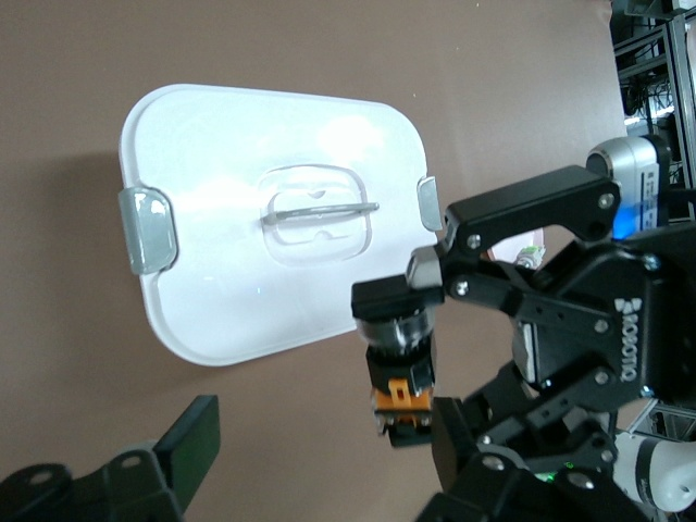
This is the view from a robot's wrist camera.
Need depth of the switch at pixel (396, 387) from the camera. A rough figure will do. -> 7 inches
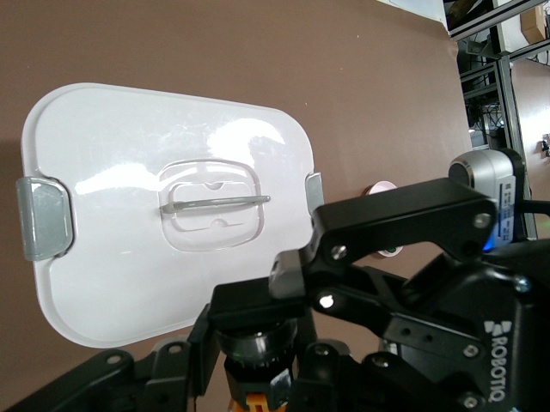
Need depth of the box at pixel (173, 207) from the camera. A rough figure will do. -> 13 inches
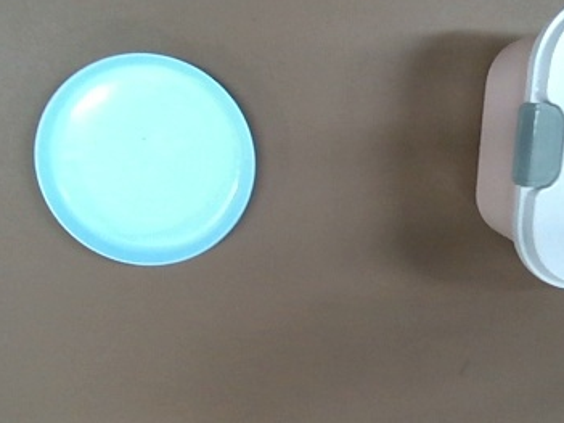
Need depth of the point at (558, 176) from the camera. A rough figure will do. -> 19 inches
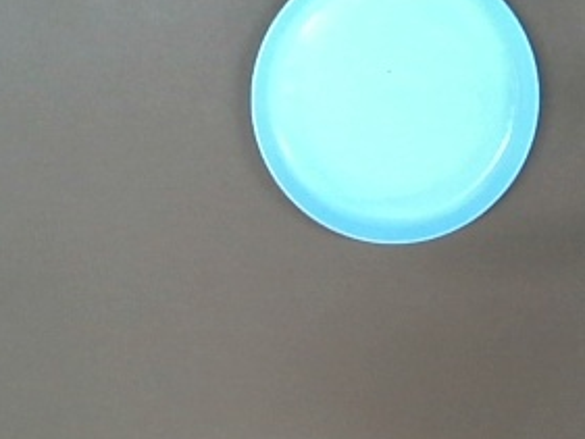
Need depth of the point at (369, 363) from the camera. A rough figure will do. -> 23 inches
